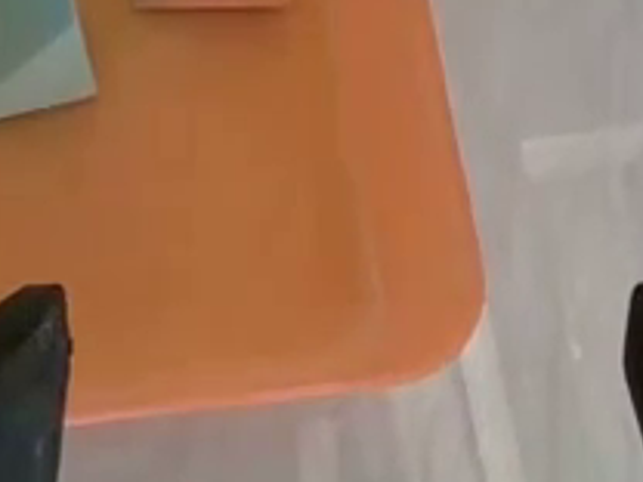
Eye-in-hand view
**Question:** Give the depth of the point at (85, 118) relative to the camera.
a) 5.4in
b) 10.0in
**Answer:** b

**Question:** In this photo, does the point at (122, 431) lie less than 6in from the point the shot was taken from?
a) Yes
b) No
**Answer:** b

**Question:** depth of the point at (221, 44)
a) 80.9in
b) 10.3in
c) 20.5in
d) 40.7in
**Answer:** b

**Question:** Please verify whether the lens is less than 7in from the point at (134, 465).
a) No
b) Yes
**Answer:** a

